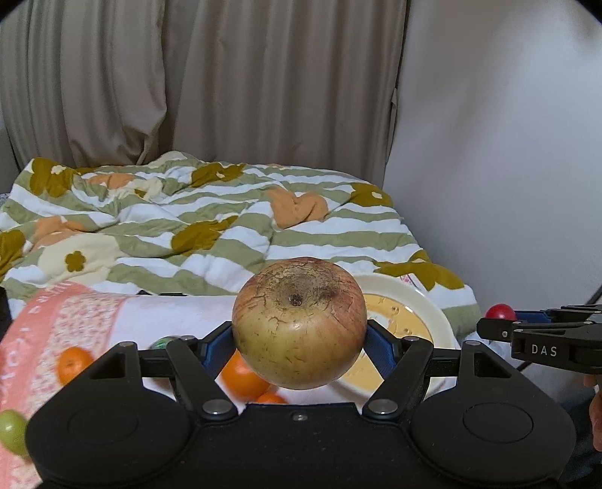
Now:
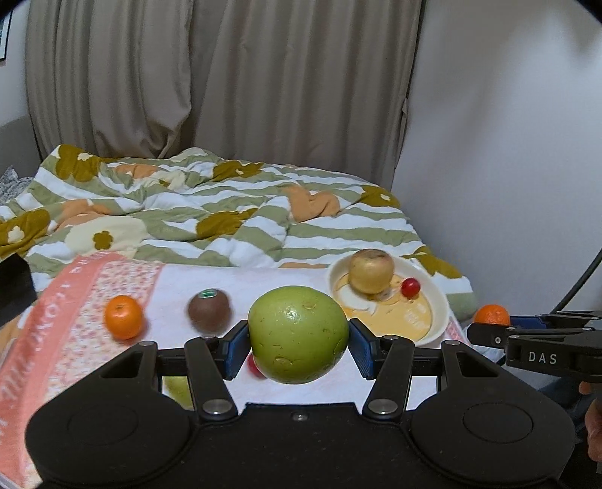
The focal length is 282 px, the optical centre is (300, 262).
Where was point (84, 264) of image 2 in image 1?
[44, 301]
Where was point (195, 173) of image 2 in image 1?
[172, 180]
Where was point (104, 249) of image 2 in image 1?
[77, 271]
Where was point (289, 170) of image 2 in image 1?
[272, 170]
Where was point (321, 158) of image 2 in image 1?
[307, 155]
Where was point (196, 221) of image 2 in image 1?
[171, 234]
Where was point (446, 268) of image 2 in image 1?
[446, 276]
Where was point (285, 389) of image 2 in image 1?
hidden
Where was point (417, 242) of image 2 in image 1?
[413, 245]
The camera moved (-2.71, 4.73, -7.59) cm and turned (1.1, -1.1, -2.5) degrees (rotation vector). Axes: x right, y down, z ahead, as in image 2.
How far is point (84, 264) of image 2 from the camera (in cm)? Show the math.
In image 1: (44, 301)
Lens distortion: too large to triangulate
Depth by eye ≈ 38.1 cm
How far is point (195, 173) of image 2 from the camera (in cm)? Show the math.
In image 1: (172, 180)
Lens distortion: too large to triangulate
Depth by eye ≈ 109.0 cm
